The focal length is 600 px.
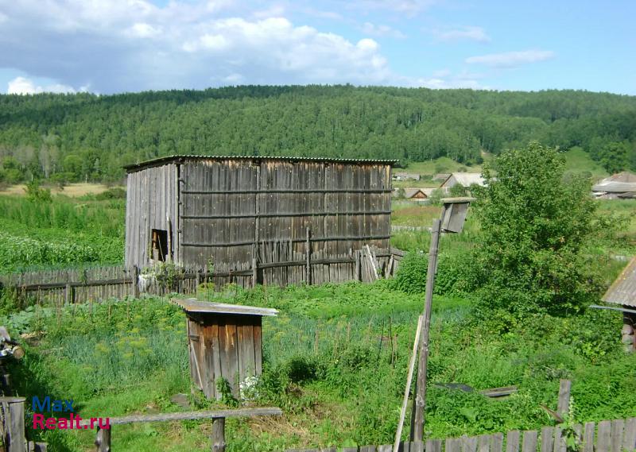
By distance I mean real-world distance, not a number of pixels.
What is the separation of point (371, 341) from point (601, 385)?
4181 mm

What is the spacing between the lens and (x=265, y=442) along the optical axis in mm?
7555

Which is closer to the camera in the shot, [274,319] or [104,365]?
[104,365]

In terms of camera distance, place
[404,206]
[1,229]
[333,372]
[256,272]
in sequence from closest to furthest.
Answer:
[333,372], [256,272], [1,229], [404,206]

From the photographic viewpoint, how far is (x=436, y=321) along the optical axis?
1443cm

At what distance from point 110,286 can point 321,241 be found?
24.5 ft

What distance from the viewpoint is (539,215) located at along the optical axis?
14.6 meters

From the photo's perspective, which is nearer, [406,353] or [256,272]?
[406,353]

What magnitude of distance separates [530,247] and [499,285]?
1.21 m

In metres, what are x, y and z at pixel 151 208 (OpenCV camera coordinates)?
(-5.70, -0.60, 20.41)

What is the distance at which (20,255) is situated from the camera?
73.6ft

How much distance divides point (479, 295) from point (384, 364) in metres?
5.51

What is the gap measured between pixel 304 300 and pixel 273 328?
487 cm

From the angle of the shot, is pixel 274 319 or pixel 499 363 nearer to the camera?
pixel 499 363

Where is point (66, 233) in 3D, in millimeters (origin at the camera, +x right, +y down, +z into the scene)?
(-13635, 388, 32312)

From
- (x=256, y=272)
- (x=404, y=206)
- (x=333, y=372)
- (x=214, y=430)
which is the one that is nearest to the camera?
(x=214, y=430)

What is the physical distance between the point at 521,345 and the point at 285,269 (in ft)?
31.1

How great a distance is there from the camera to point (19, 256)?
2241 cm

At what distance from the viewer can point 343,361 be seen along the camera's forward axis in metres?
10.1

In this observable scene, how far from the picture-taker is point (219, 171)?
19.2 metres

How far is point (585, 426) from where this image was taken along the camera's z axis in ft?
21.3

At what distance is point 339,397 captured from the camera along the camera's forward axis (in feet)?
30.7

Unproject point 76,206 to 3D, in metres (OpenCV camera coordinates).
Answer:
(-16.83, -1.33, 41.59)
